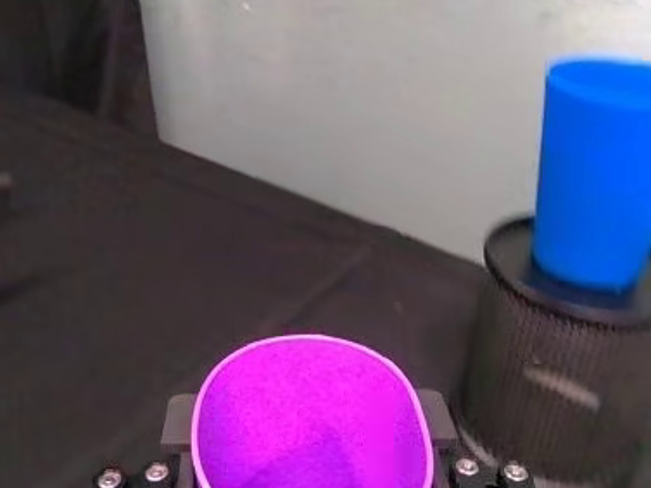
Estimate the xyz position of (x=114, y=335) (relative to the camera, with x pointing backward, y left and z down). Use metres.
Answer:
(-0.389, 0.122, 0.053)

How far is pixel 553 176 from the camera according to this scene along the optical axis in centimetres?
28.3

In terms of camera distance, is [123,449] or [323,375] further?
[123,449]

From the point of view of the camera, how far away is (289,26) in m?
0.865

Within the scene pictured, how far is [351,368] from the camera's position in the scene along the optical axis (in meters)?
0.165

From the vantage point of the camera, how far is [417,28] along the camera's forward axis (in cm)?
76.7

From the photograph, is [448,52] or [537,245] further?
[448,52]

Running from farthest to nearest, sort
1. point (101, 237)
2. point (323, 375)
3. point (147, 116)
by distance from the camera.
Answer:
point (147, 116), point (101, 237), point (323, 375)

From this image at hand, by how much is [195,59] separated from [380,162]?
0.334m

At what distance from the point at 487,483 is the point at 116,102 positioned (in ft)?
3.038

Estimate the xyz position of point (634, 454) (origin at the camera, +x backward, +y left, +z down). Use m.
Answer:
(-0.332, -0.140, 0.096)

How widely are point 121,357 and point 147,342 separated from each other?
0.019 metres

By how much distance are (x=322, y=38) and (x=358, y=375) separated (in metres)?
0.739

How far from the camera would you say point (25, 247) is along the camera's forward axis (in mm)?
463

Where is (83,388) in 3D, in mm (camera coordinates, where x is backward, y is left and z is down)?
(-349, 126, 76)

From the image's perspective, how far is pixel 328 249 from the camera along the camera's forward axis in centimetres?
49.0

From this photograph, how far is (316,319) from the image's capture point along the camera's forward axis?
418 mm

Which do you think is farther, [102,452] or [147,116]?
[147,116]

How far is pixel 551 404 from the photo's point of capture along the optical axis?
30.1cm

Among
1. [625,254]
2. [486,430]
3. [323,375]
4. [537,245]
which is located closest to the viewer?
[323,375]

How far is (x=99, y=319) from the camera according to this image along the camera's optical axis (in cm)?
40.0

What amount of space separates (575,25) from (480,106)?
0.426ft

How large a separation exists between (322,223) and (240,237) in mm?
65
